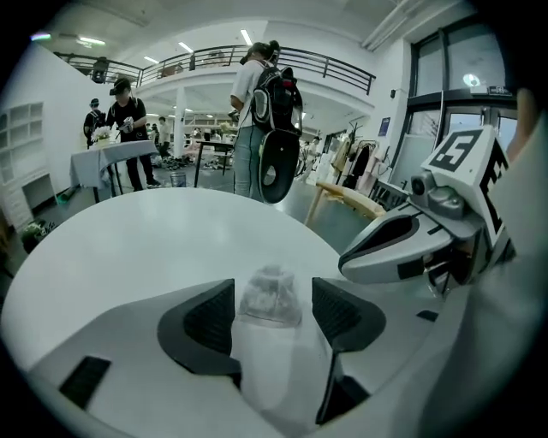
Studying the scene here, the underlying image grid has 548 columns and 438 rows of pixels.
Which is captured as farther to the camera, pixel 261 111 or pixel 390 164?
pixel 390 164

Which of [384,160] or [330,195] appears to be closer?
[330,195]

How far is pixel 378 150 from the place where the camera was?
2.22 metres

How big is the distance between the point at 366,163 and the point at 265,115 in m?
3.05

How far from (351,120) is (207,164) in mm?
5026

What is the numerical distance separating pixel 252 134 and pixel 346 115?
4.73m

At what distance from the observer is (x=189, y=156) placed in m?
3.81

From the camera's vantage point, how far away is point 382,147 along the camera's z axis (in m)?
2.16

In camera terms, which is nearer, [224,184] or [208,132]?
[208,132]

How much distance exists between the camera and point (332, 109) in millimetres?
3367

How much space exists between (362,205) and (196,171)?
208.0cm

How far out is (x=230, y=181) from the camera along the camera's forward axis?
2.64m

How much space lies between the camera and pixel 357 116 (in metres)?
3.09

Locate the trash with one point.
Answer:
(269, 294)

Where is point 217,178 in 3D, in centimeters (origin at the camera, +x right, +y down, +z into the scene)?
(-128.0, -84.5, 271.4)

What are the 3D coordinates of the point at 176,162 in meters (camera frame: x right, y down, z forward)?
(-2.790, -1.547, 3.055)

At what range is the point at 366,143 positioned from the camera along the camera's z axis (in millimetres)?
2557

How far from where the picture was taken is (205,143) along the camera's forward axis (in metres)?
1.54
